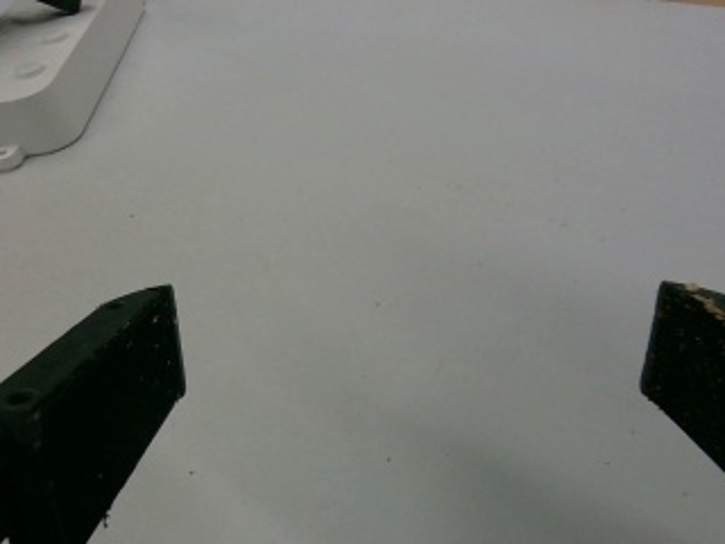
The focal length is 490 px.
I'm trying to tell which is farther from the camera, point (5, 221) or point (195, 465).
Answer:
point (5, 221)
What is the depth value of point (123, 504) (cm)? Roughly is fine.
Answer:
14 cm
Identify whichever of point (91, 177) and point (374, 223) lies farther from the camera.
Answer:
point (91, 177)
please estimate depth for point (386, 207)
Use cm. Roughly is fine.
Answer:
21 cm
